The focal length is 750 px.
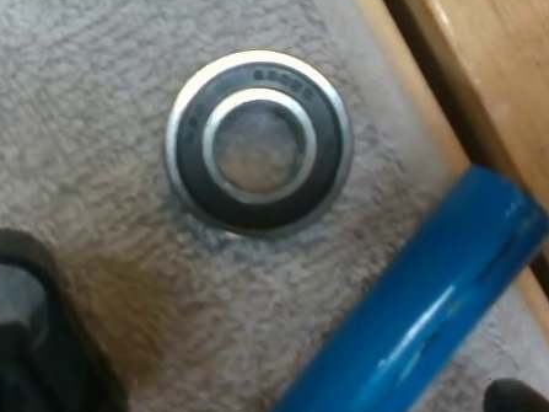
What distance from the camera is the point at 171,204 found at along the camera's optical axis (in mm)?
120

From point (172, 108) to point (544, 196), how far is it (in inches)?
2.57

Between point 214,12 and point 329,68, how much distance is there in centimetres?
2.0

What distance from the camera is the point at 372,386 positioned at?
119mm

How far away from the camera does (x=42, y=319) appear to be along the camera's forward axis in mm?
117

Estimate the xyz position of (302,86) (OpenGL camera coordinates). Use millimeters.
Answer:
(5, 19, -120)

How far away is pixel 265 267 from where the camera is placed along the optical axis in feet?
0.402

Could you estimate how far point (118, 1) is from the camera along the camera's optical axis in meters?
0.117

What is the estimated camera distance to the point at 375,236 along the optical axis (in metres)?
0.125

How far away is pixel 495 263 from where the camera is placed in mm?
120

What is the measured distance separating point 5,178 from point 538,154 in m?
0.088

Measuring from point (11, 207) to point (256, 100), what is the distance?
4.2 cm

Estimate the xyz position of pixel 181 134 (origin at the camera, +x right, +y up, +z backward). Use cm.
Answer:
(-1.5, 1.1, -11.8)

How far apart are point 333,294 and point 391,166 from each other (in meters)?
0.023

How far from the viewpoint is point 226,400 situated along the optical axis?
0.123m

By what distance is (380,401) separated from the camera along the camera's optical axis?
0.119m

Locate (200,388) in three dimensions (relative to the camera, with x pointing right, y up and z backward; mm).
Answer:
(-12, -30, -122)

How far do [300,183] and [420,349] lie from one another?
1.29 inches
